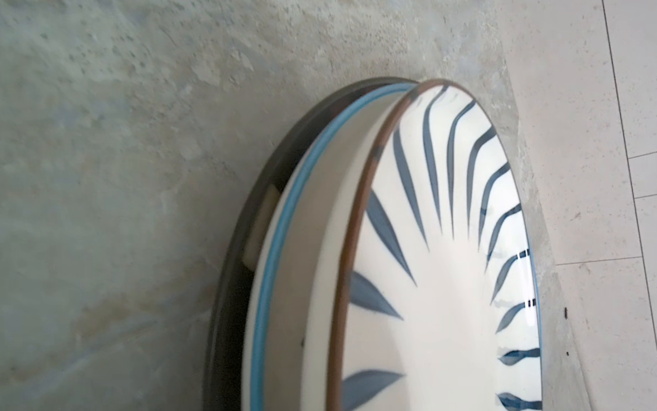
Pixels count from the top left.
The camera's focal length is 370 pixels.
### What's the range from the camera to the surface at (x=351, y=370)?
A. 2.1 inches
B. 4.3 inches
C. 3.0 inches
B. 4.3 inches

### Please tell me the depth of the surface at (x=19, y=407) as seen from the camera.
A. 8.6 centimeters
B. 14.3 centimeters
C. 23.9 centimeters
A. 8.6 centimeters

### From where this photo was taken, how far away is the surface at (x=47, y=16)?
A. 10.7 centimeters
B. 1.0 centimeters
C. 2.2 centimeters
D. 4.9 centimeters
A. 10.7 centimeters

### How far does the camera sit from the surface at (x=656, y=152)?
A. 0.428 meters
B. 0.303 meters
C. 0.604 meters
B. 0.303 meters

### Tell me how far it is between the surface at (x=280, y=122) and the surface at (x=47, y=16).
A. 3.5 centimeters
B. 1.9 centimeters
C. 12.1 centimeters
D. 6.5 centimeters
D. 6.5 centimeters

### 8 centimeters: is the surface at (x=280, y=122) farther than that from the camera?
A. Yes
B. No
A. Yes

